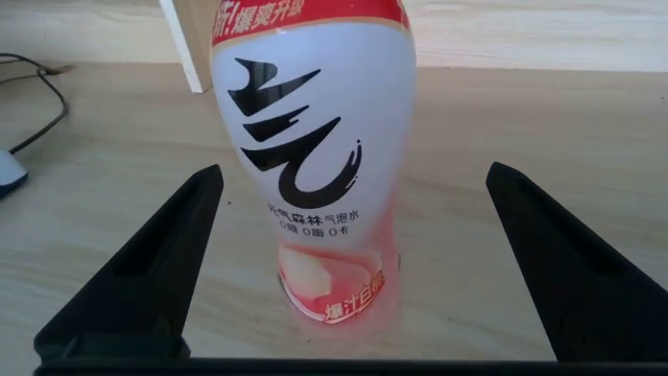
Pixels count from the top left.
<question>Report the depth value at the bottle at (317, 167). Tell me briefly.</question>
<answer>I'd say 0.098 metres.</answer>
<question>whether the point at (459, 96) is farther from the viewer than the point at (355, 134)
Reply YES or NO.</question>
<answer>YES.</answer>
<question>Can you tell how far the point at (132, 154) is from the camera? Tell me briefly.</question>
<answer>About 0.371 metres.</answer>
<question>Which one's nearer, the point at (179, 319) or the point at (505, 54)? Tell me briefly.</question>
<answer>That's the point at (179, 319).</answer>
